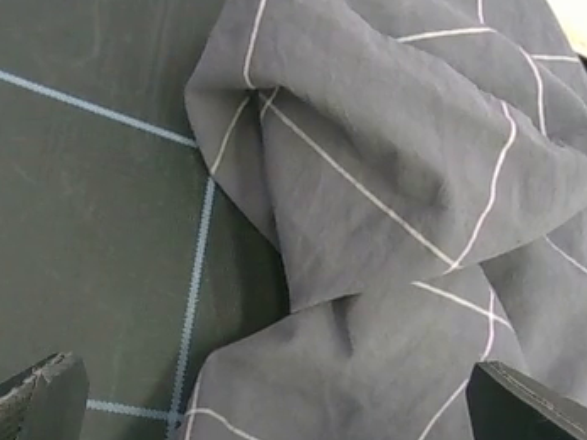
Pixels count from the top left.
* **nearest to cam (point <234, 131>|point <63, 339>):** point <63, 339>
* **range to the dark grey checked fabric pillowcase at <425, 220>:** 22 cm
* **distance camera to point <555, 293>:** 27 cm
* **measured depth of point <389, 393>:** 23 cm
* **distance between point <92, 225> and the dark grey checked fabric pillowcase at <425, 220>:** 12 cm
